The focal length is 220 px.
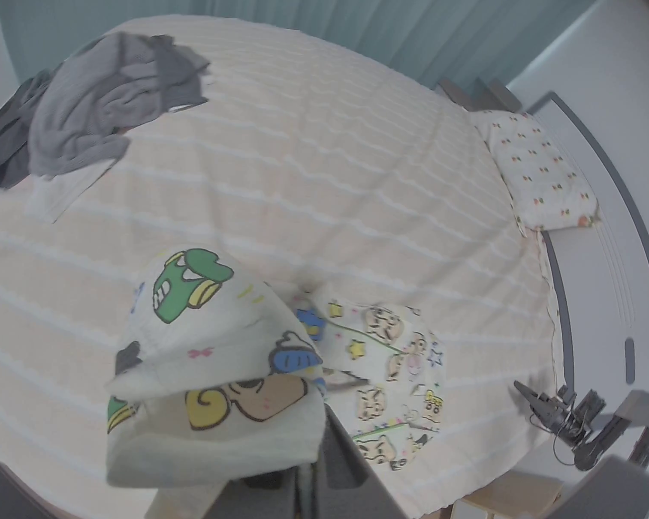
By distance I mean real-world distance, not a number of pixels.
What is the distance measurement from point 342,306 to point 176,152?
0.334 meters

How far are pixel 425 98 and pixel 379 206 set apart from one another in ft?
2.509

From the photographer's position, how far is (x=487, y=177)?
0.659m

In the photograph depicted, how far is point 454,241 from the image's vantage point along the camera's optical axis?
0.426m

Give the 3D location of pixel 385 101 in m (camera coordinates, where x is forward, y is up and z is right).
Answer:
(0.593, 0.477, 0.188)

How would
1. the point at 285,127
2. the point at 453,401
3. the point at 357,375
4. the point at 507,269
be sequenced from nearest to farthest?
the point at 357,375
the point at 453,401
the point at 285,127
the point at 507,269

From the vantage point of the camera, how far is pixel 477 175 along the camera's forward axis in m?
0.629

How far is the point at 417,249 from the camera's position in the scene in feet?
1.220

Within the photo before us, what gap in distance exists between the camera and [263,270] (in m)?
0.259

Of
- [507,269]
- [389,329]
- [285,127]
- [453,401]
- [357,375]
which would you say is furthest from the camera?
[507,269]

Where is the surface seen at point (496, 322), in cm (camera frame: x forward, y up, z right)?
(39.7, -12.3, 37.1)

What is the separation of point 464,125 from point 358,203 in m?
0.849

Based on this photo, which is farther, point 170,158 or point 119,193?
point 170,158

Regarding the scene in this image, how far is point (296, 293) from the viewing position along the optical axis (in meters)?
0.256

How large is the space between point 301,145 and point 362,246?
0.692ft

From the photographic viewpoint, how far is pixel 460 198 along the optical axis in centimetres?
51.4

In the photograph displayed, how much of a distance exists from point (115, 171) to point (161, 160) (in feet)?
0.239

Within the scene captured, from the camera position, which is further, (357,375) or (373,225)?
(373,225)

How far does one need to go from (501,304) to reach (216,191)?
595 mm

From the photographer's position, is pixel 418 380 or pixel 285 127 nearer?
pixel 418 380

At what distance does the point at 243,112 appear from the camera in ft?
1.204

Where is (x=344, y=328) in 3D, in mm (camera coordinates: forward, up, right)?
(233, -74, 22)

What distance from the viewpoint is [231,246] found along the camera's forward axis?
25.8 centimetres
